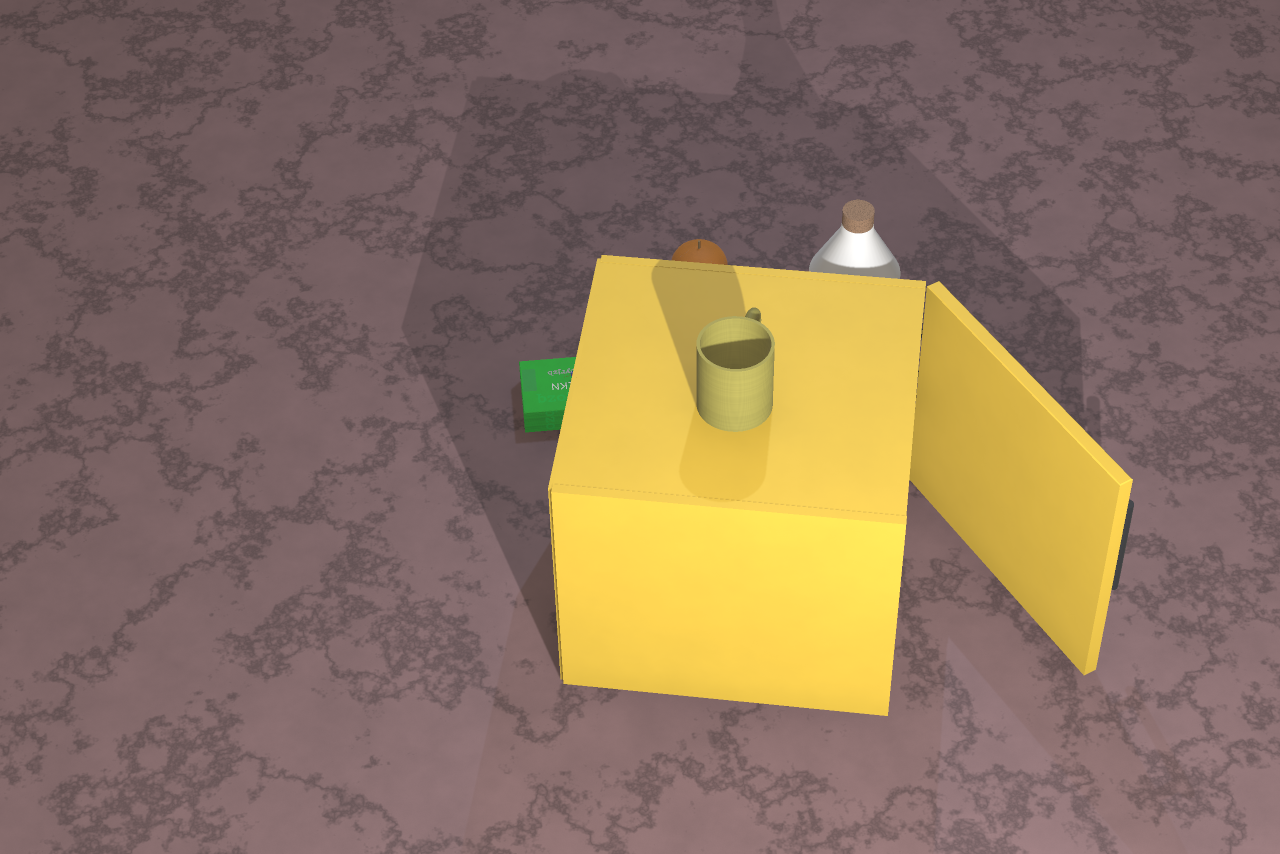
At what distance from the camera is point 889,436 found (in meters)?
2.169

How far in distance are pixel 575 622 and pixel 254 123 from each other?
924 millimetres

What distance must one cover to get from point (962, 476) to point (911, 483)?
11.5 cm

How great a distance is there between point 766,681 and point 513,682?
0.242 meters

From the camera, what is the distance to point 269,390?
2.600 metres

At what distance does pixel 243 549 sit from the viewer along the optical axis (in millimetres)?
2450

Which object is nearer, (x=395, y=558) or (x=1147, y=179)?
(x=395, y=558)

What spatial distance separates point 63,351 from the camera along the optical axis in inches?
104.13

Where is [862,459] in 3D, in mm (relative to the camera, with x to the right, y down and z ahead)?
(194, 28, 2151)

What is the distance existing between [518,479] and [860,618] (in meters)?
0.461

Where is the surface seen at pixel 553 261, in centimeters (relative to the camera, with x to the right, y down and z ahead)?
(-9.6, -18.4, 272.9)

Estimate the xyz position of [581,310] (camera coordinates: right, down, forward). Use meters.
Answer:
(-0.064, -0.127, 2.675)

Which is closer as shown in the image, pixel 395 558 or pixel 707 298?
pixel 707 298

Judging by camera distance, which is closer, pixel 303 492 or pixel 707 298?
pixel 707 298

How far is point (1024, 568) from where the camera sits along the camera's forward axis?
234.6 centimetres

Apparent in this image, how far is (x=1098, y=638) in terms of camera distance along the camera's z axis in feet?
7.511

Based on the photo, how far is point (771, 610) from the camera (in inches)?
86.91

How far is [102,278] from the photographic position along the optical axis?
8.930 ft

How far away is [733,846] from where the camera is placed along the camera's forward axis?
7.228 feet

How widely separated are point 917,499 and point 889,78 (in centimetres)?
66.9

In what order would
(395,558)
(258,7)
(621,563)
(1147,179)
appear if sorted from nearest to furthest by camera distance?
1. (621,563)
2. (395,558)
3. (1147,179)
4. (258,7)

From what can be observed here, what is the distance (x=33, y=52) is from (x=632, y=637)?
122.3 centimetres

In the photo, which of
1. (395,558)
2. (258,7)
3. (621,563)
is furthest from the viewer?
(258,7)
